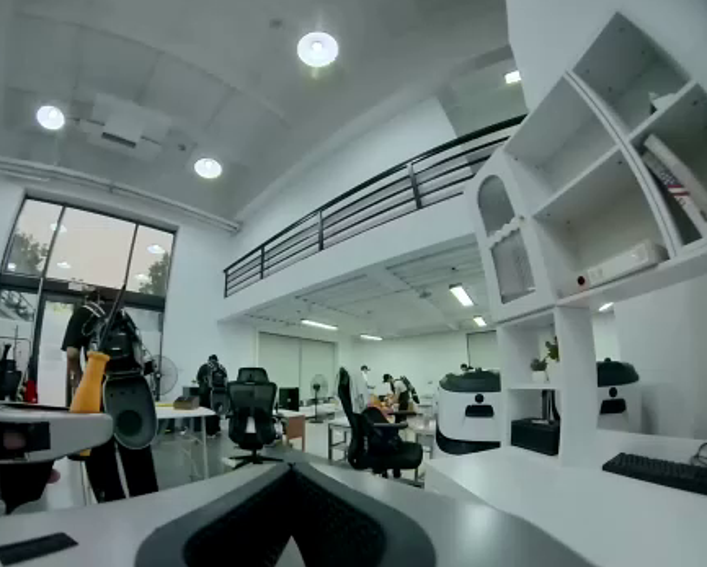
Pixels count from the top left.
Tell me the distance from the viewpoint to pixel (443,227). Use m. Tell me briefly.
Pixel (443,227) sits 2.71 meters from the camera.
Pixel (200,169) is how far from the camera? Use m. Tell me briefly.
The depth of pixel (200,169) is 4.14 meters.
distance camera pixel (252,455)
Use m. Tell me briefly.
The depth of pixel (252,455) is 2.06 meters.
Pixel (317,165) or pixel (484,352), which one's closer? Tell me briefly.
Out of pixel (484,352) and pixel (317,165), closest to the camera is pixel (317,165).
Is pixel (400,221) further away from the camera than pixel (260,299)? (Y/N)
N
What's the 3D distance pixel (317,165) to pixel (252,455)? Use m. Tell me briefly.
From pixel (317,165) to pixel (252,455) it is 4.80 meters.
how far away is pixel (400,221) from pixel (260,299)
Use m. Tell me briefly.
Pixel (260,299) and pixel (400,221) sit about 2.73 meters from each other.
